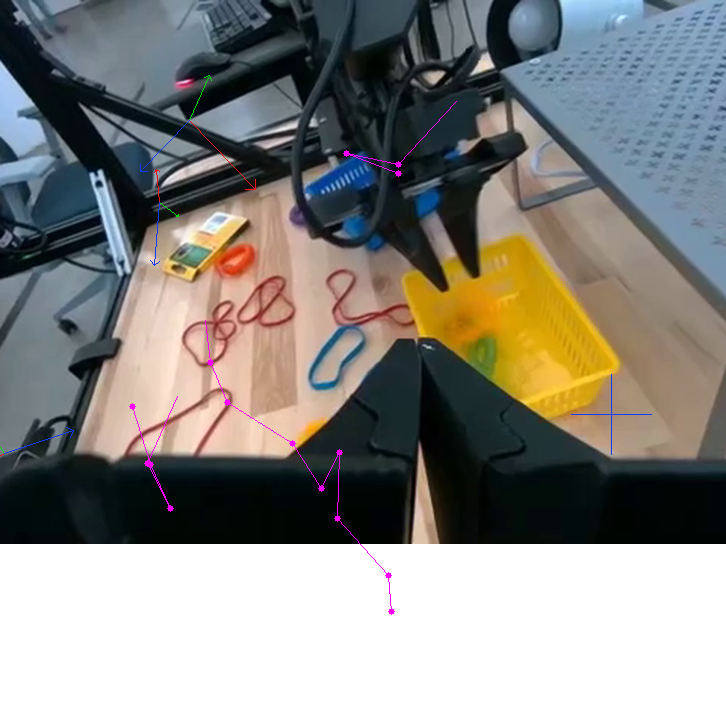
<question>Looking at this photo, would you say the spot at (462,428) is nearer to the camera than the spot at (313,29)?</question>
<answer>Yes.</answer>
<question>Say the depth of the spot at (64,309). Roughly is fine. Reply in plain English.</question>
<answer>The depth of the spot at (64,309) is 2169 mm.</answer>
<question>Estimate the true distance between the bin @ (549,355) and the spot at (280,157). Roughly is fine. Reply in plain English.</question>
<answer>Measured point to point, the bin @ (549,355) and the spot at (280,157) are 505 mm apart.</answer>
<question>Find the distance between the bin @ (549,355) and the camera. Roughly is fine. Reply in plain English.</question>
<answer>From where the picture was taken, the bin @ (549,355) is about 390 mm away.</answer>
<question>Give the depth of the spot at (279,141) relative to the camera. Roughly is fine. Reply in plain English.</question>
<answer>The estimated depth of the spot at (279,141) from the camera is 831 mm.</answer>
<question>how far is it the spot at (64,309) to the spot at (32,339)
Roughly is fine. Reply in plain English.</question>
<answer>The vector from the spot at (64,309) to the spot at (32,339) has a length of 201 mm.</answer>
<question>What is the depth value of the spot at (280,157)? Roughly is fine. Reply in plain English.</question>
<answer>Looking through the camera, the spot at (280,157) is about 739 mm away.</answer>
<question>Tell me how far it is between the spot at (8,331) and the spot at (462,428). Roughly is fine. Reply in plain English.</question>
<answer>Taking depth into account, the spot at (8,331) and the spot at (462,428) are 2791 mm apart.</answer>
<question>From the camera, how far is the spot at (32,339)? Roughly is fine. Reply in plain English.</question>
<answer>The estimated depth of the spot at (32,339) from the camera is 2177 mm.</answer>
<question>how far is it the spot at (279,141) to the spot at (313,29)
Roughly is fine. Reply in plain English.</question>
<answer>The segment joining the spot at (279,141) and the spot at (313,29) has a length of 478 mm.</answer>
